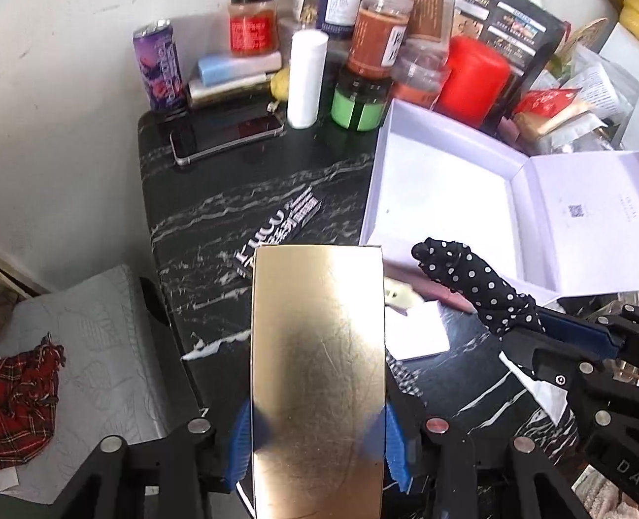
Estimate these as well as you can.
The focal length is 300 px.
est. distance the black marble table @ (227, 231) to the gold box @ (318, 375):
237 mm
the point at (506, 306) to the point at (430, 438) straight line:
92 mm
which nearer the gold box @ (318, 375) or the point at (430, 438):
the point at (430, 438)
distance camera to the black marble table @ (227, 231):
298 mm
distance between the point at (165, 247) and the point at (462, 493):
311 mm
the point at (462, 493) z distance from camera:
47 mm
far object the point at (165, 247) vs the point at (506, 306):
the point at (165, 247)
